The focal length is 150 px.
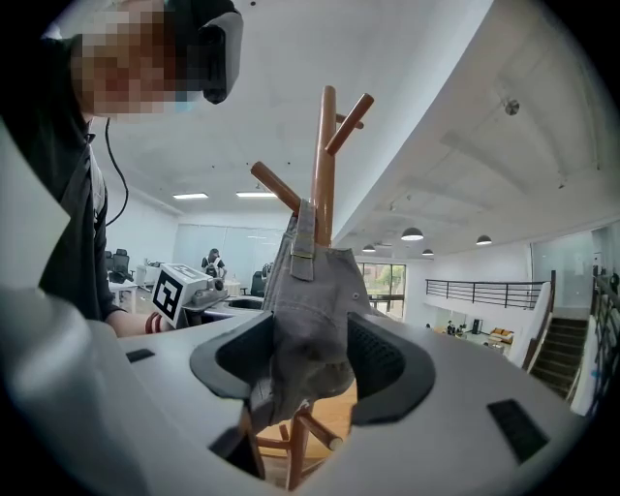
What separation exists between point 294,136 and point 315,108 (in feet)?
2.23

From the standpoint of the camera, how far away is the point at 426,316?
6118mm

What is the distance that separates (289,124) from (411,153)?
6.767ft

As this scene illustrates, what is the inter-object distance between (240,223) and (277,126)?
275.4cm

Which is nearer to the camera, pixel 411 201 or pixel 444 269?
pixel 411 201

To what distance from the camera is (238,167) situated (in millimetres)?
3075

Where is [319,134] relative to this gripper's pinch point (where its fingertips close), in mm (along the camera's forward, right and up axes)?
(58, 18, 196)

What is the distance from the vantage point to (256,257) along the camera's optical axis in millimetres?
3801

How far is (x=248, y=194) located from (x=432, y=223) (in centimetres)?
618.6

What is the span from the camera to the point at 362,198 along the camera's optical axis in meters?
1.74

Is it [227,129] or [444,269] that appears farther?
[444,269]

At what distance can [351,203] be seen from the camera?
2340 mm

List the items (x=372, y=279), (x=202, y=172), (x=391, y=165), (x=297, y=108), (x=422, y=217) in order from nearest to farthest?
(x=391, y=165) < (x=297, y=108) < (x=202, y=172) < (x=422, y=217) < (x=372, y=279)

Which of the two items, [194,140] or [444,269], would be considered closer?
[194,140]

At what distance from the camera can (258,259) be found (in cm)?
379.3

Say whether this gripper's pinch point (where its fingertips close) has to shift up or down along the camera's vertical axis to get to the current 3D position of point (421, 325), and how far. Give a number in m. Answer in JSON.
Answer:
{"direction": "down", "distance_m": 4.178}

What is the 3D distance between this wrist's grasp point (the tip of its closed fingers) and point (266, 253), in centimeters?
391.4

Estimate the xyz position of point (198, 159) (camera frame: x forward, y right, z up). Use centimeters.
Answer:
(263.1, -261.0, 197.0)

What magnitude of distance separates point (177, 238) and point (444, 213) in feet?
29.11

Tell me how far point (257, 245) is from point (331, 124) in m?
3.99

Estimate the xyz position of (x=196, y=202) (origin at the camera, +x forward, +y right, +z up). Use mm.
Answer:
(3949, -3693, 1331)

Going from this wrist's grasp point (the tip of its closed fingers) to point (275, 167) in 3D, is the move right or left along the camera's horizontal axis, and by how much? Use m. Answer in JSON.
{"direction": "left", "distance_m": 0.805}

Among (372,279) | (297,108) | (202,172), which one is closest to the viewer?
(297,108)

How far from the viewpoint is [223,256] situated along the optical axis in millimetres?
3738

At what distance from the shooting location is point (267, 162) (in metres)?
2.97

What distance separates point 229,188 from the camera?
383.5cm

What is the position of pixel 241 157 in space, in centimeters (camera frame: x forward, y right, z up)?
(276.9, -150.6, 190.0)
